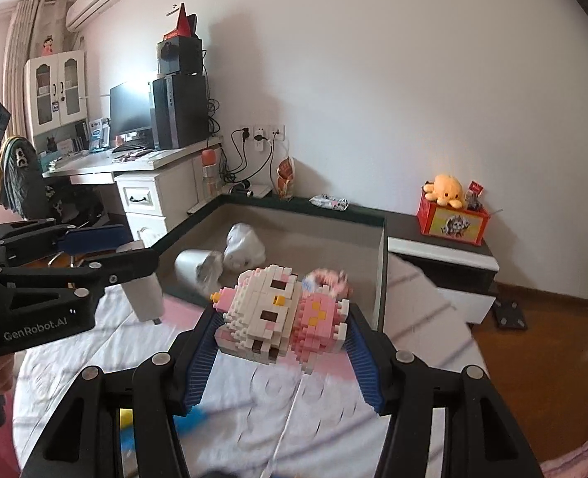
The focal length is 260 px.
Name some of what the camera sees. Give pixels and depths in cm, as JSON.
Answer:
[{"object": "striped white cloth", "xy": [305, 408], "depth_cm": 18.1}]

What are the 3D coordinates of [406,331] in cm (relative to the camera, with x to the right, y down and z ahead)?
(12.4, 10.0, 24.9)

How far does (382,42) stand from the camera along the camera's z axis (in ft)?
2.84

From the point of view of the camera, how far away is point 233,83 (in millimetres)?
1156

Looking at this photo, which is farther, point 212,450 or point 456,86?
point 456,86

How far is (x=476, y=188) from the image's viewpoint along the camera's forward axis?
1.03 meters

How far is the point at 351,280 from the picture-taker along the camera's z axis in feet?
1.06

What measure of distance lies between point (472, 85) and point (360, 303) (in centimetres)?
123.4

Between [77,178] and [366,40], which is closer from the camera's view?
[366,40]

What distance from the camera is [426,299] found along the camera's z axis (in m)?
0.29

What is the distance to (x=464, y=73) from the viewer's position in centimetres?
80.6

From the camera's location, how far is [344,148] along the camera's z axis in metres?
1.19

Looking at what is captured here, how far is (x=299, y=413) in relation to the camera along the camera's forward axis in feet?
0.58

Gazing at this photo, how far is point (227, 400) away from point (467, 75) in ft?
4.63

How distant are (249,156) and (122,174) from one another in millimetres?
679

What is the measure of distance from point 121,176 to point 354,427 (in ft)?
4.09

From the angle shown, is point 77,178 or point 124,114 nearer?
point 77,178

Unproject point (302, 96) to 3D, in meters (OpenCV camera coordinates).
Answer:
(0.051, -0.696, 1.111)
